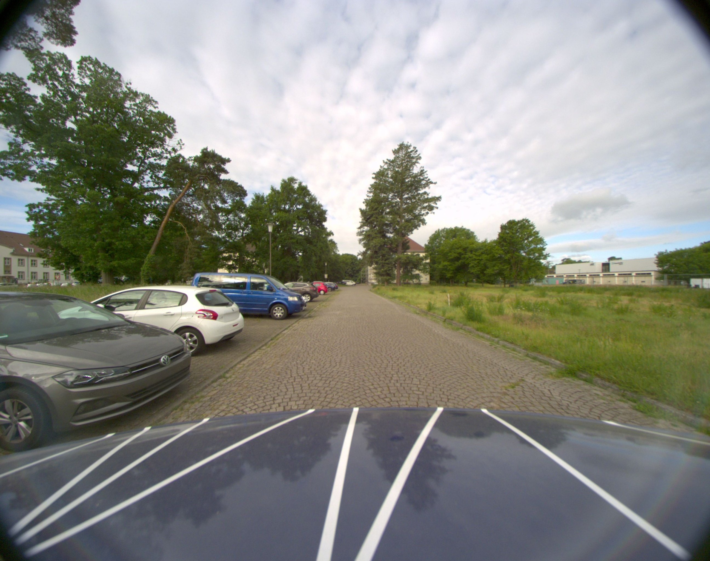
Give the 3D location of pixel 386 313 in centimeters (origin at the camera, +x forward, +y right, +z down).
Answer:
(1362, 165, 164)

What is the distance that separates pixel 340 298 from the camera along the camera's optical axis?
24.5 metres

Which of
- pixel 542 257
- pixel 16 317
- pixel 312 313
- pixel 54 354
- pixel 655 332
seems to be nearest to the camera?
pixel 54 354

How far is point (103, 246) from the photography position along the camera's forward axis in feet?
96.6

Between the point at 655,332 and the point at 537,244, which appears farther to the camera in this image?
the point at 537,244

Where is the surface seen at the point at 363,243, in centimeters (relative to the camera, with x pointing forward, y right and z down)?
(5742, 156, -913)

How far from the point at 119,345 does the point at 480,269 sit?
53562 millimetres

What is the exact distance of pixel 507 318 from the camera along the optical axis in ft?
34.4

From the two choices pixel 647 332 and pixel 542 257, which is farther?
pixel 542 257

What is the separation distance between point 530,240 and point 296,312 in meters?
41.5

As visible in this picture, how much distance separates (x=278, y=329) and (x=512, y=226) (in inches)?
1662

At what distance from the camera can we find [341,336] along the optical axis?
7.52m

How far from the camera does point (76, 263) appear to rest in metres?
46.6

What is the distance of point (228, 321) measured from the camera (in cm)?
597

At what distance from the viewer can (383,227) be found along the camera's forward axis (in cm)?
5016

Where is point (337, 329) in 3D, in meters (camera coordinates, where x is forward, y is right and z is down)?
(8.63, -0.65, 1.61)

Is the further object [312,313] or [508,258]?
[508,258]

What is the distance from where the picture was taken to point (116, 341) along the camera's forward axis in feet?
11.2

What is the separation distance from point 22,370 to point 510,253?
155 ft

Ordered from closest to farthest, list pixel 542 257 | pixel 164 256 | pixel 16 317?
1. pixel 16 317
2. pixel 164 256
3. pixel 542 257

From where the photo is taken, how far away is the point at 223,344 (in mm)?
5616

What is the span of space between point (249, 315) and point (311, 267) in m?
49.4

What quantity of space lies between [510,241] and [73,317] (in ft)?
149
